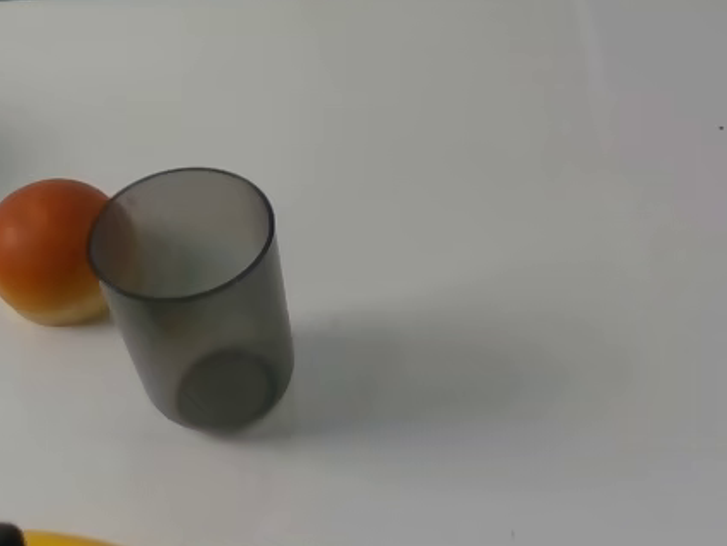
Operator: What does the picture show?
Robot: A see-through grey container stands on a white surface beside a round reddish-orange object, with a bit of something yellow at the bottom left edge.
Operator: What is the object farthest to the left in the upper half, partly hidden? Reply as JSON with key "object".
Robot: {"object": "round reddish-orange item with a pale yellow underside"}
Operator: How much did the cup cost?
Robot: The photo doesn't show any price, so I can't tell what it cost.
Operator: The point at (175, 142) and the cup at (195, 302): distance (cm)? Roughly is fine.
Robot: ~22 centimetres.
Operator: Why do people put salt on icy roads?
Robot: Salt lowers the freezing point of water, which helps melt the ice.
